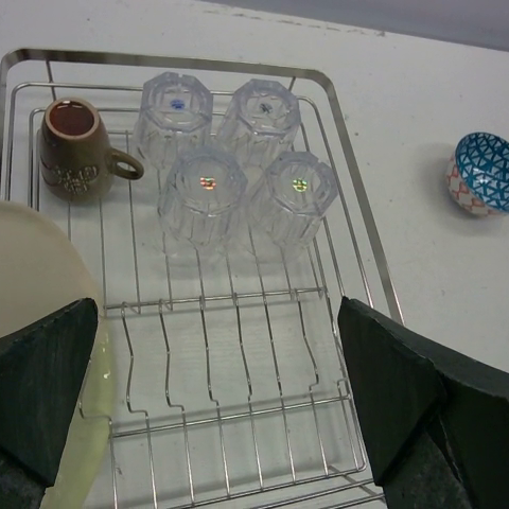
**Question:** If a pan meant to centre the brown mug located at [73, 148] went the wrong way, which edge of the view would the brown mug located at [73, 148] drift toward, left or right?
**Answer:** left

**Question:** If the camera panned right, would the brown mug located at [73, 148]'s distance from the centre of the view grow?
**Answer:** yes

